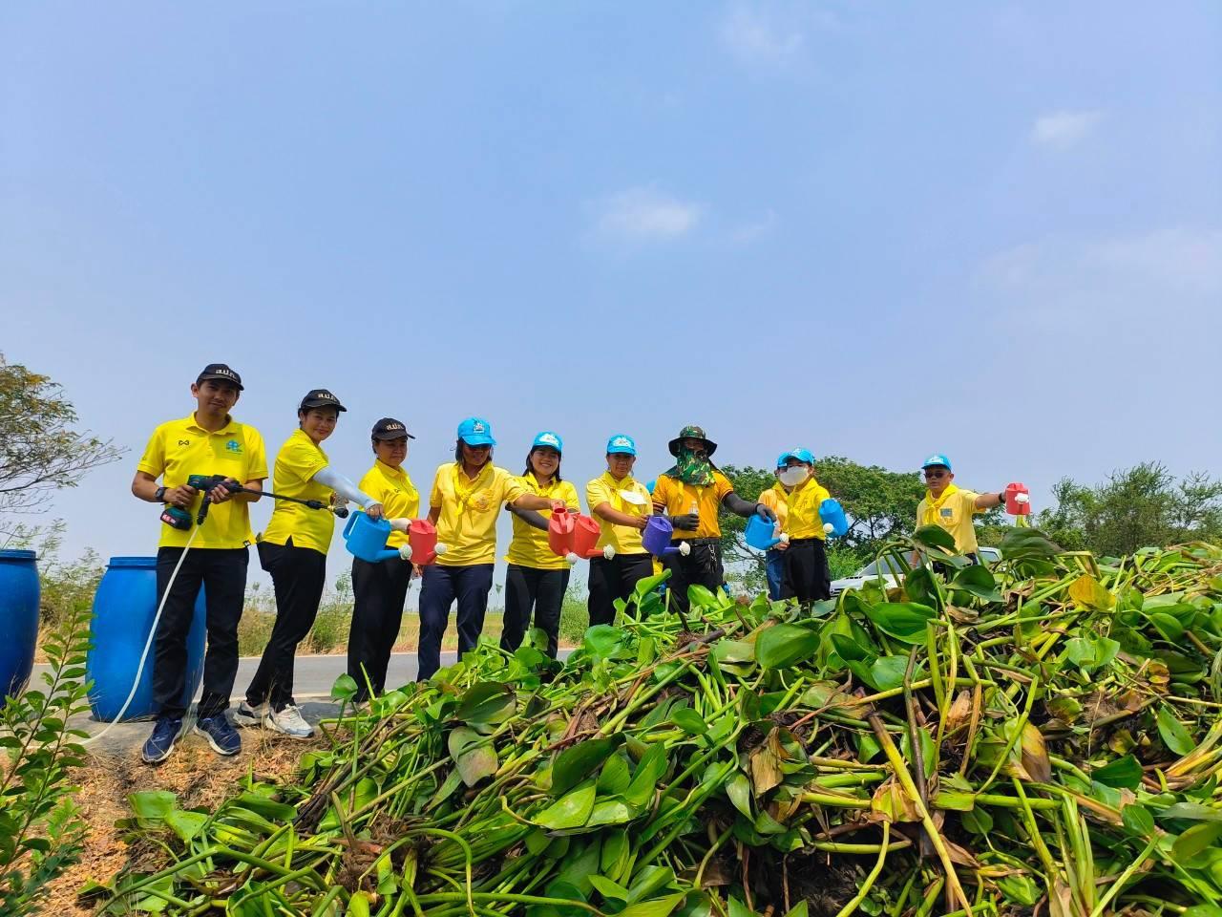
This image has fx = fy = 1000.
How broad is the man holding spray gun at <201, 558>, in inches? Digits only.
16
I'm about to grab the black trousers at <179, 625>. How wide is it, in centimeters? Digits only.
36
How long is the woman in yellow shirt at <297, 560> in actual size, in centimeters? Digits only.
168
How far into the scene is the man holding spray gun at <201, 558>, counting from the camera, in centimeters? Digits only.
448
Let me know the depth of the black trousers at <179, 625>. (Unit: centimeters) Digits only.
443
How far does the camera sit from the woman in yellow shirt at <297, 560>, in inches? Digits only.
191
